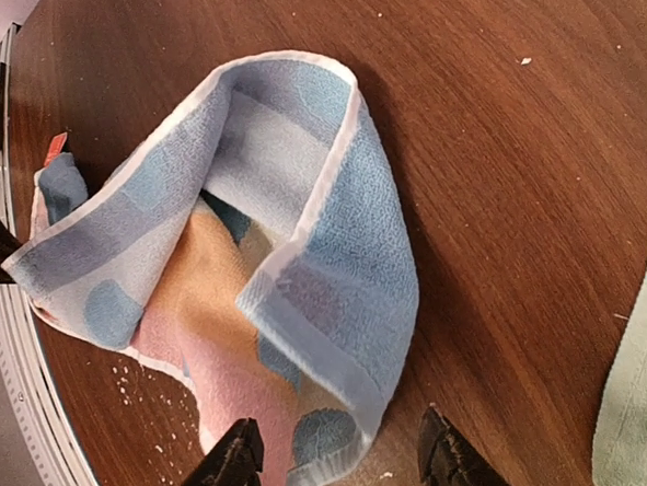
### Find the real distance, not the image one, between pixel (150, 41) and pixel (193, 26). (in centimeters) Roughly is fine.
5 centimeters

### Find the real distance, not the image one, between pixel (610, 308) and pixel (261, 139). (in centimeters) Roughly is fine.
19 centimeters

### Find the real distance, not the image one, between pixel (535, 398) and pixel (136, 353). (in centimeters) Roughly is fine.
22 centimeters

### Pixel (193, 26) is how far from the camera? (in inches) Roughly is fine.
9 inches

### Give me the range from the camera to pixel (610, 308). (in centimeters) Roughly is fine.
12 centimeters

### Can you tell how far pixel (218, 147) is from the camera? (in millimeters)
186 millimeters

